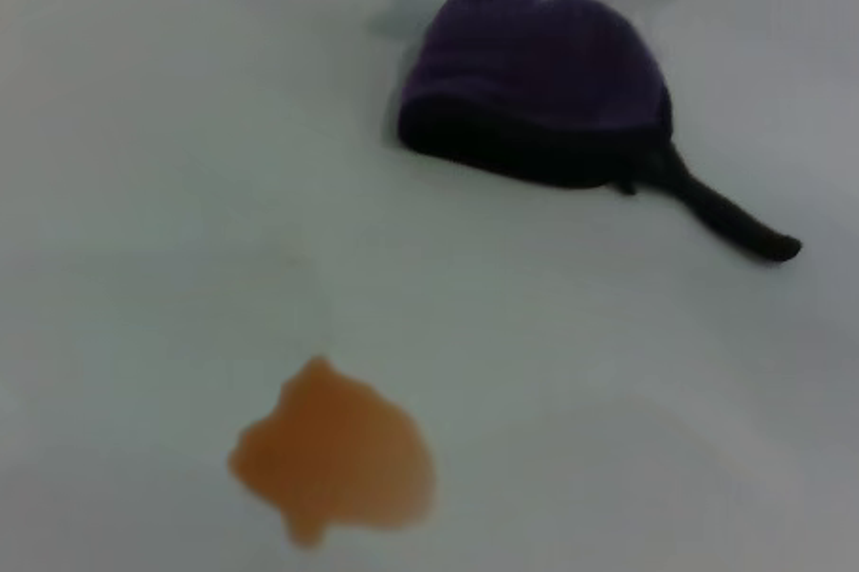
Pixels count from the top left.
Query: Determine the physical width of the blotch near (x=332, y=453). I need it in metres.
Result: 0.046
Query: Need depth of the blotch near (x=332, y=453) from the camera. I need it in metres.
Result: 0.311
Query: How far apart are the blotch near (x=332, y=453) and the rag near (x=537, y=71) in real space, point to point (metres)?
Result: 0.161
